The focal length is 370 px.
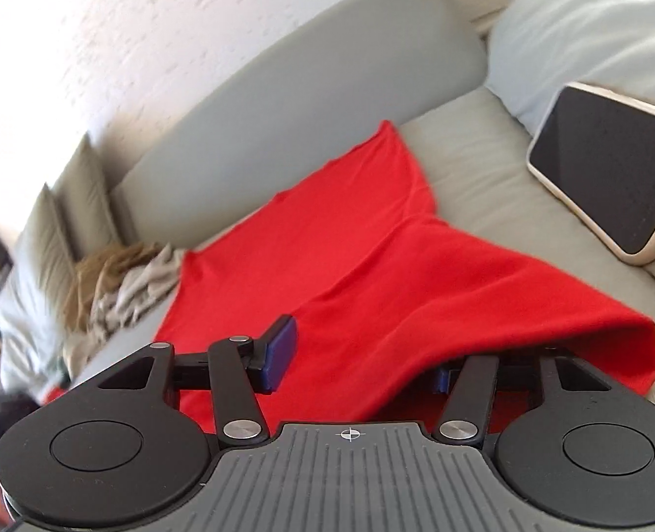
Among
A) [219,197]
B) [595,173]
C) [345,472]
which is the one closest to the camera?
[345,472]

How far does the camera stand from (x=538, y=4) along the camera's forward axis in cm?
32.0

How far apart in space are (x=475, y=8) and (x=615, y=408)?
728mm

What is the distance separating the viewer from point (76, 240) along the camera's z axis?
78.8 centimetres

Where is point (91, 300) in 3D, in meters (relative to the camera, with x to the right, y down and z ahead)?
(-0.531, 0.086, 0.695)

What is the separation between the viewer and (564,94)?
21.0cm

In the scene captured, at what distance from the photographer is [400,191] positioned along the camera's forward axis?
1.068 feet

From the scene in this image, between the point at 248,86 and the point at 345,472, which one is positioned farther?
the point at 248,86

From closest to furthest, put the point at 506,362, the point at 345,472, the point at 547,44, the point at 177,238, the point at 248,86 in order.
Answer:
the point at 345,472 → the point at 506,362 → the point at 547,44 → the point at 248,86 → the point at 177,238

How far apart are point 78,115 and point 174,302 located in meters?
0.783

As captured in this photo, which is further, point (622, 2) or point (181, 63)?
point (181, 63)

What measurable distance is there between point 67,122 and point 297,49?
2.627 ft

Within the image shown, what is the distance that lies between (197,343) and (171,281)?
268 millimetres

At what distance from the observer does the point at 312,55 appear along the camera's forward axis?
53.2 cm

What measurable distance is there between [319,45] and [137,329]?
53.8 cm

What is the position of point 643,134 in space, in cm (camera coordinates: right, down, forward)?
(16.6, -6.7, 12.9)

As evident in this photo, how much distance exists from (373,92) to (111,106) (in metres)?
0.727

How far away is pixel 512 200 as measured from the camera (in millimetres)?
227

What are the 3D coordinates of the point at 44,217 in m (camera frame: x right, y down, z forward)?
(-0.750, -0.109, 0.747)

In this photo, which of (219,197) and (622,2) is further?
(219,197)

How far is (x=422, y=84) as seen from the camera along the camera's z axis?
482 millimetres

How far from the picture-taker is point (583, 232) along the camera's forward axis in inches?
6.60

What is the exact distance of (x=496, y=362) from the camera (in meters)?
0.082
